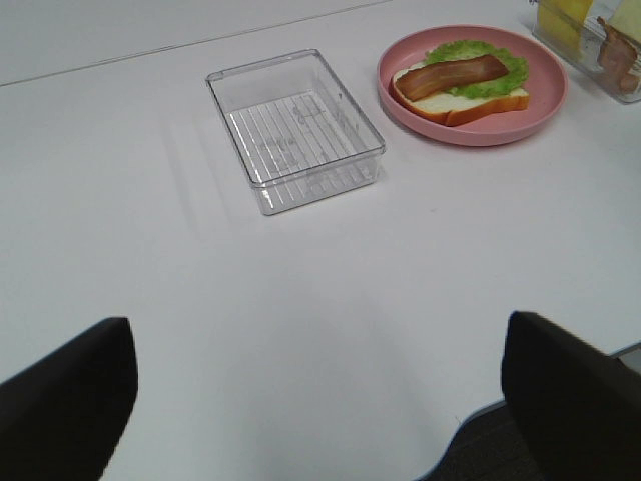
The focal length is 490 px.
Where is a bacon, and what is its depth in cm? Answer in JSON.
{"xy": [437, 77], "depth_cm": 55.5}
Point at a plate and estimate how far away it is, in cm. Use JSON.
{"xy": [546, 84], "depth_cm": 57.0}
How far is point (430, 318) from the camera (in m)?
0.399
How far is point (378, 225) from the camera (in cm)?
46.5
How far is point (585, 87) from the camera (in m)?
0.591
